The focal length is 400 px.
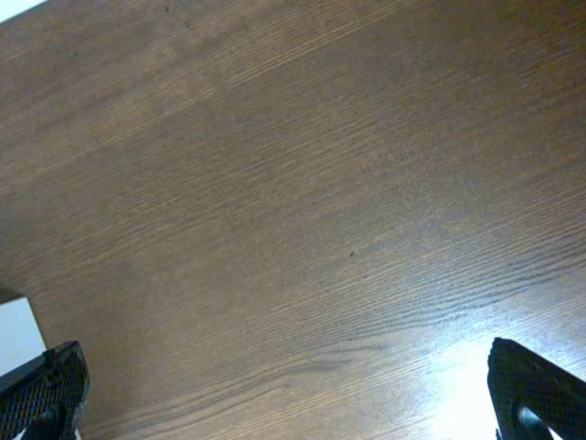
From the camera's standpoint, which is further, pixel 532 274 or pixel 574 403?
pixel 532 274

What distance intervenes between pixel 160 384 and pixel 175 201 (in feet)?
0.567

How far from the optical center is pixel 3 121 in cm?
36.6

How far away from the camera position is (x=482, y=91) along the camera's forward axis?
1.178 feet

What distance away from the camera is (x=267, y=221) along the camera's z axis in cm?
36.4

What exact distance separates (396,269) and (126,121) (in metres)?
0.284

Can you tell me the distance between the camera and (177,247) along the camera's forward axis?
0.365 meters

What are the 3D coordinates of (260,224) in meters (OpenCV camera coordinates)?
(-0.030, 0.004, 0.364)

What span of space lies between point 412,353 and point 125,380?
0.881ft

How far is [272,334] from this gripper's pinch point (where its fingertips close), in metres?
0.280

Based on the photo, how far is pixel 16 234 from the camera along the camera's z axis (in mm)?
367

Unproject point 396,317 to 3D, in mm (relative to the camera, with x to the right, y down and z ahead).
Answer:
(93, 88, 363)

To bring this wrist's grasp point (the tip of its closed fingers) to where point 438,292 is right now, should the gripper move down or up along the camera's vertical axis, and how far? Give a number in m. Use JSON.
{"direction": "down", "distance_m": 0.031}

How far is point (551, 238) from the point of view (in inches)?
14.17

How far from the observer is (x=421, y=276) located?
0.362 metres

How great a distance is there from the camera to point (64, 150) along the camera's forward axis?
0.365 m

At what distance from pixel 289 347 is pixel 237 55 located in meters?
0.273

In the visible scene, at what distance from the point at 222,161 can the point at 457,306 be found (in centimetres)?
25.0

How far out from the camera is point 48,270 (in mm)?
367

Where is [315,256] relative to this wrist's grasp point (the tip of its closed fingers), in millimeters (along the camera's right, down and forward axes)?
(24, -2, 269)

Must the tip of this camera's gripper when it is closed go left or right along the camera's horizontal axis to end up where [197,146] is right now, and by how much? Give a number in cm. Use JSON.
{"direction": "left", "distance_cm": 8.5}

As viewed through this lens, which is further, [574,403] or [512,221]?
[512,221]

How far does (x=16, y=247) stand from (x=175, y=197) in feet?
0.535

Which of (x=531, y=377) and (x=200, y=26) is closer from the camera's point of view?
(x=531, y=377)

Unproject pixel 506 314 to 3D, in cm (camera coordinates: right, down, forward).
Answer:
(19.1, 8.5, 36.1)
